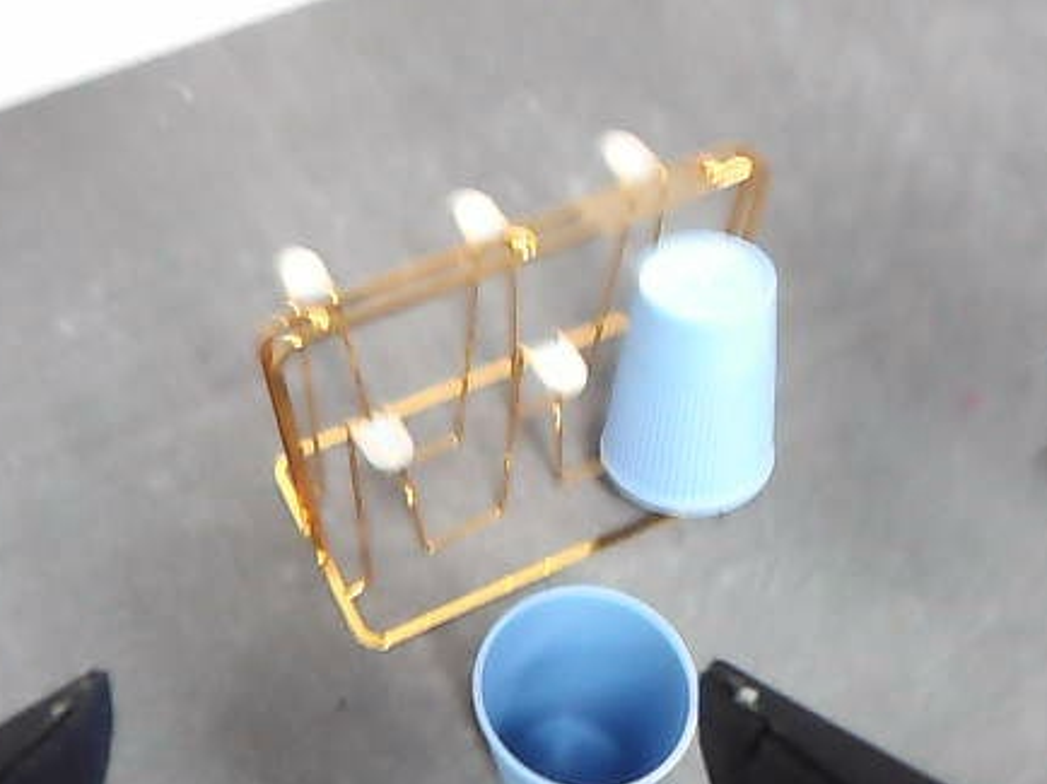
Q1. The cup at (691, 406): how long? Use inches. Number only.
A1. 5.2

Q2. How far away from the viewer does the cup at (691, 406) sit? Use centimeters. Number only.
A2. 48.3

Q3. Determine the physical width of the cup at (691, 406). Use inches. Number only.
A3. 2.7

